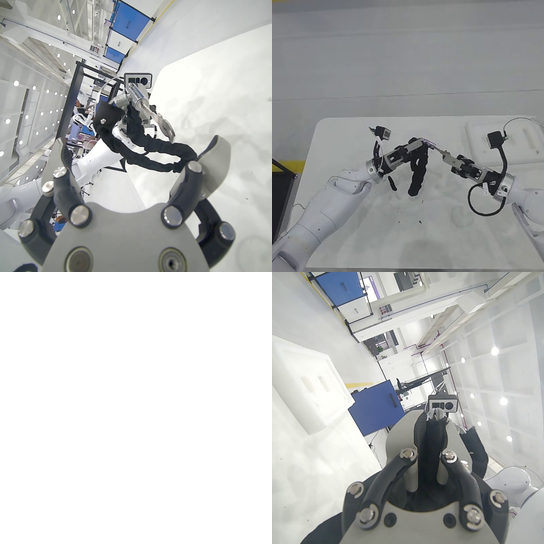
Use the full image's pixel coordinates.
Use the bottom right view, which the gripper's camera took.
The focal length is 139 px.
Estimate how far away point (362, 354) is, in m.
4.879
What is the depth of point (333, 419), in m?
0.353
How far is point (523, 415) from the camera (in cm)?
373.9
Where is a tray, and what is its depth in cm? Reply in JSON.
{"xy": [287, 366], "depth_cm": 26.0}
